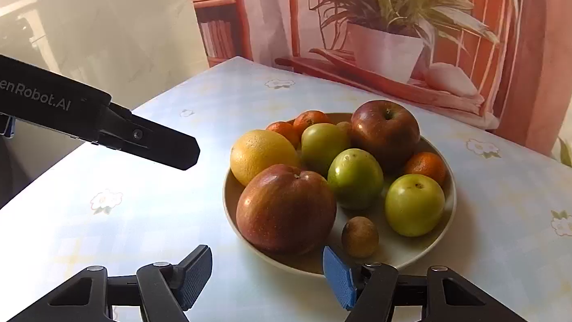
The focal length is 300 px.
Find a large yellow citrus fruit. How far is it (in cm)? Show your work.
Location: (257, 150)
Opposite edges: (230, 164), (290, 143)
Apparent size = sqrt((290 - 230)^2 + (164 - 143)^2) = 64 px
Real size ≈ 5.2 cm
Distance = focal length * real size / apparent size = 300 * 5.2 / 64 = 24.4 cm
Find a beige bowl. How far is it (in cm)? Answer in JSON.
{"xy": [397, 251], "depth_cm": 19.8}
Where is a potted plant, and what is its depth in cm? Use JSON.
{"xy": [395, 7], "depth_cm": 37.8}
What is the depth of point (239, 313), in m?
0.190
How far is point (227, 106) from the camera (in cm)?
41.5
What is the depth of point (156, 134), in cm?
13.5
